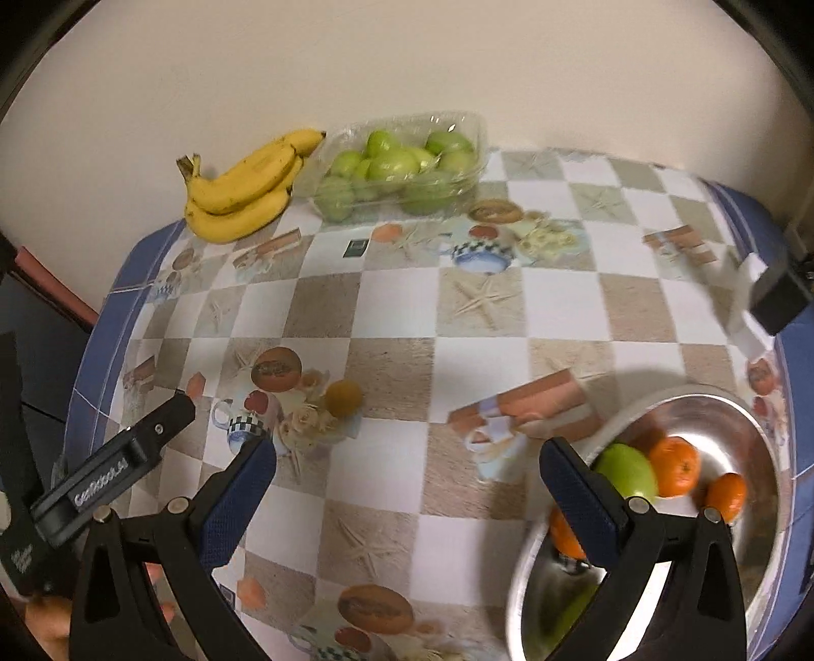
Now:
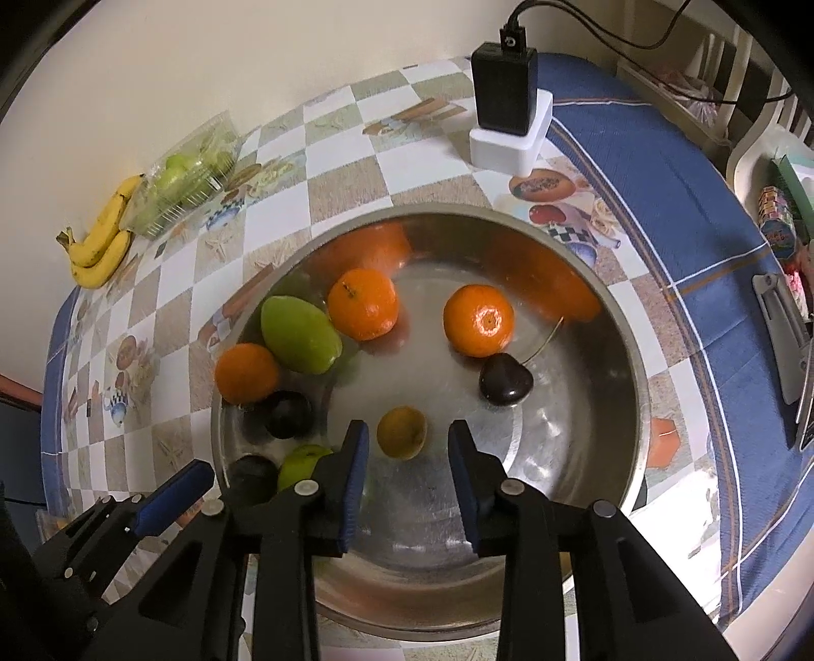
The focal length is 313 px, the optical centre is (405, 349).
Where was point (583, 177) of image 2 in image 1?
[779, 374]
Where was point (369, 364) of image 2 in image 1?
hidden
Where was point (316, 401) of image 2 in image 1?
hidden
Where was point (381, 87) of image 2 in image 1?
[641, 181]
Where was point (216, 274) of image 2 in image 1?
[481, 342]
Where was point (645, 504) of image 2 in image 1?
out of view
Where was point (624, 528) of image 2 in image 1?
on the gripper
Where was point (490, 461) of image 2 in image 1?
on the gripper
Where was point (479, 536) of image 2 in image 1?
on the gripper
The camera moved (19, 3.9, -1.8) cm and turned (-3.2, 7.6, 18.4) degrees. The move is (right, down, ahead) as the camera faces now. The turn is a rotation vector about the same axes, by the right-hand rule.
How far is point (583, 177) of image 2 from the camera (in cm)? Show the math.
In image 1: (779, 374)
Lens distortion: too large to triangulate
Depth ≈ 19.0 cm
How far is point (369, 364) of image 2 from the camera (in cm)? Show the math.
In image 1: hidden, so can't triangulate
Depth ≈ 18.3 cm
